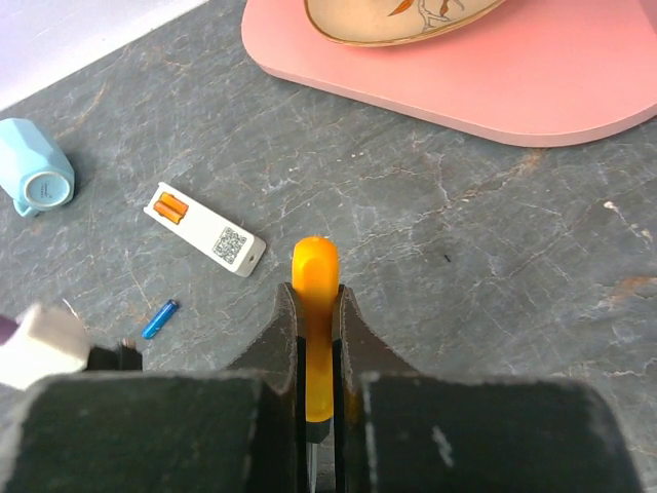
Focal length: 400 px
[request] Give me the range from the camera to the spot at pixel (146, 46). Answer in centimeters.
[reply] 54.2 cm
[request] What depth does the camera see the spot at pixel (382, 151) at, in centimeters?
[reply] 32.5 cm
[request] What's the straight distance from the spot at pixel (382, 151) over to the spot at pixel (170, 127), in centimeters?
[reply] 26.8 cm
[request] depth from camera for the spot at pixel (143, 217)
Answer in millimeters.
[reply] 431 mm
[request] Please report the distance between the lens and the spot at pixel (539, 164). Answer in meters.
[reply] 0.268 m
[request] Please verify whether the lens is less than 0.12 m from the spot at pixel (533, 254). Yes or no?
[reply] no
